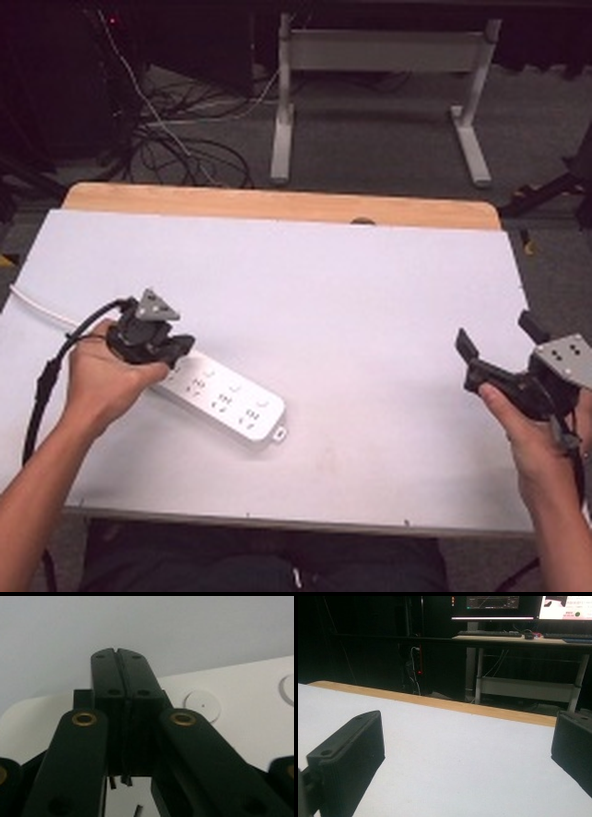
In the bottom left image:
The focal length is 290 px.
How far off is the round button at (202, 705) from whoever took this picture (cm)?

About 12.9 cm

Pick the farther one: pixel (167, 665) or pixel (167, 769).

Pixel (167, 665)

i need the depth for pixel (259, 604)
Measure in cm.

About 18.9 cm

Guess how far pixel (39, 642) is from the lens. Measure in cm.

About 16.5 cm

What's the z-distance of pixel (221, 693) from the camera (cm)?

About 13.3 cm

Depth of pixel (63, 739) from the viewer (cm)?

About 6.7 cm

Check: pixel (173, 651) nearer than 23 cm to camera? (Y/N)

Y

